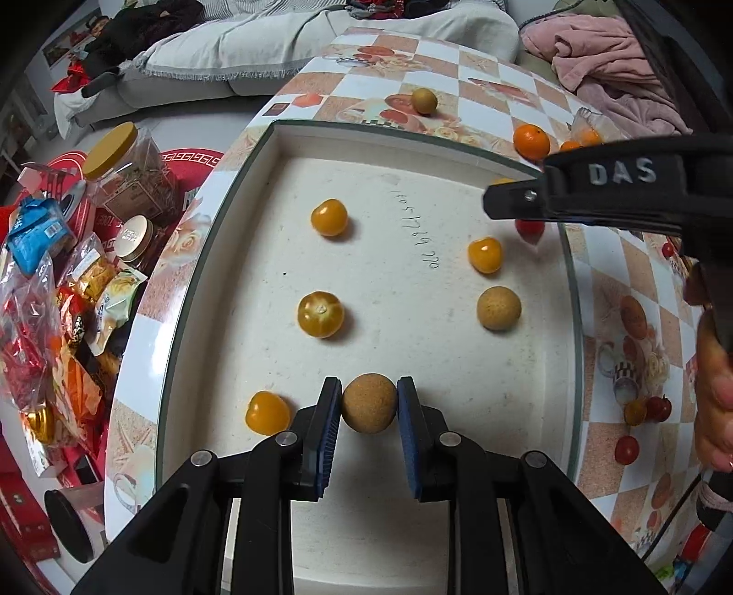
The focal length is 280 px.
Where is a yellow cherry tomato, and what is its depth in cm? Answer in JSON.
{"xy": [319, 311], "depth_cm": 13.1}
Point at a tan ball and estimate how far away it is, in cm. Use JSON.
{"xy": [370, 395], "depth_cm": 10.9}
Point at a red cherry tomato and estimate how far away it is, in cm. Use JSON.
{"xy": [530, 230], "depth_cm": 17.2}
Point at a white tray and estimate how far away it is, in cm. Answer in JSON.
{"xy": [505, 391], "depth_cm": 14.7}
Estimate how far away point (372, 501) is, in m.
0.124
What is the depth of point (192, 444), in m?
0.122
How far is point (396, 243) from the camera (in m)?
0.169
